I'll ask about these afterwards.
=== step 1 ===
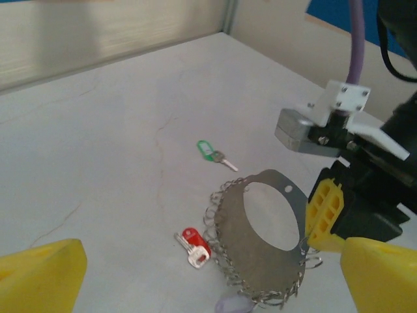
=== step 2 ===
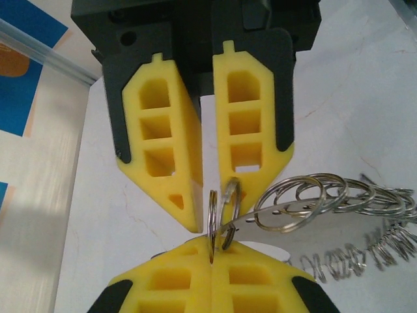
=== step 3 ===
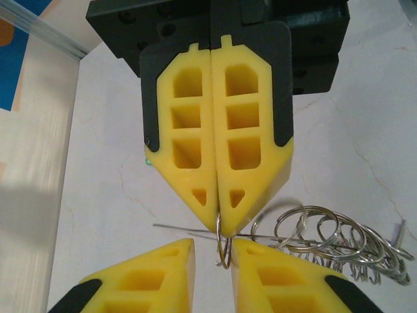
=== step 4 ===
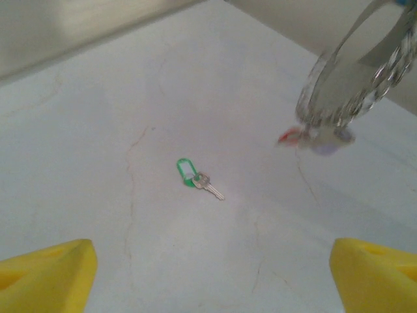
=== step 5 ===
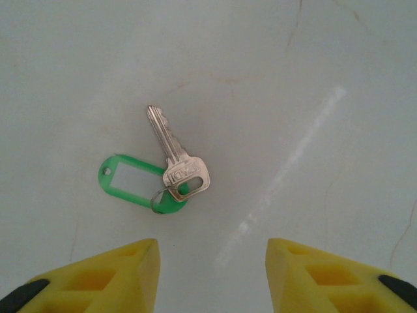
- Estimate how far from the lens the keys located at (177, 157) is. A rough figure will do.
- around 139 mm
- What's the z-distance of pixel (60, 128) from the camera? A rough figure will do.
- around 129 mm
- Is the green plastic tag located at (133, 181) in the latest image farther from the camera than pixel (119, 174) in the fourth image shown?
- no
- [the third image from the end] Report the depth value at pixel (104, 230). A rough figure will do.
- around 477 mm
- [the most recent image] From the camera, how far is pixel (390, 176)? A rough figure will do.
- around 161 mm
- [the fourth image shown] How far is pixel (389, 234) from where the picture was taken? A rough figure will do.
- around 359 mm
